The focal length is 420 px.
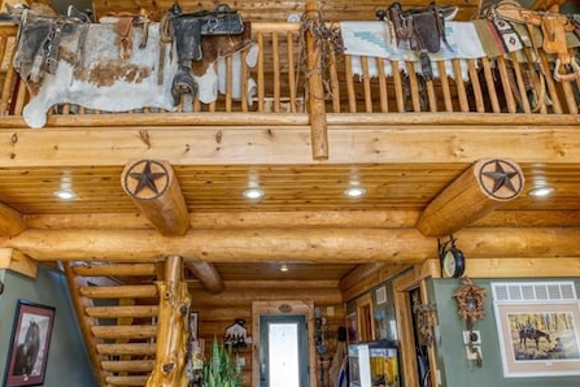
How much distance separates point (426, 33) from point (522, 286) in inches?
99.2

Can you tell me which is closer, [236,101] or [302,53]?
[302,53]

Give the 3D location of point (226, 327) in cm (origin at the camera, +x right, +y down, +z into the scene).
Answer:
(-109, 231, 704)

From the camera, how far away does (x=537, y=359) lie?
3698 millimetres

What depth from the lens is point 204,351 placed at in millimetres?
6936

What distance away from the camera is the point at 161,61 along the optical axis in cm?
326

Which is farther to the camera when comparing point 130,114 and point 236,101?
point 236,101

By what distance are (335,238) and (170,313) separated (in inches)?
66.6

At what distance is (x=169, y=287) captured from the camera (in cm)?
388

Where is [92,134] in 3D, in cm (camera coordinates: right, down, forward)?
(-138, -41, 300)

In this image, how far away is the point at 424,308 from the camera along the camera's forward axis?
12.9ft

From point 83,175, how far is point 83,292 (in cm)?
223

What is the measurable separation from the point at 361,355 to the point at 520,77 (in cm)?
339

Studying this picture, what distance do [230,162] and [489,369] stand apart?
2949mm

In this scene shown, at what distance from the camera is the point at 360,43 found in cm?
341

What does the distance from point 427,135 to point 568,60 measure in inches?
54.6

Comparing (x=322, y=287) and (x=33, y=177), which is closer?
(x=33, y=177)

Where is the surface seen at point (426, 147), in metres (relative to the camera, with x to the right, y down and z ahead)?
(0.97, -0.32, 2.99)

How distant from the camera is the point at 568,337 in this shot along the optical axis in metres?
3.77

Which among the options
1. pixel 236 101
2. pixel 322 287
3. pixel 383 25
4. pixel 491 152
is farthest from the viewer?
pixel 322 287

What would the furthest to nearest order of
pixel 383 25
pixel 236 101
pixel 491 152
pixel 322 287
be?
1. pixel 322 287
2. pixel 236 101
3. pixel 383 25
4. pixel 491 152

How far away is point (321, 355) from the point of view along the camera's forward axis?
6949 mm

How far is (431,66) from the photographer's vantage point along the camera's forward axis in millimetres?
3391
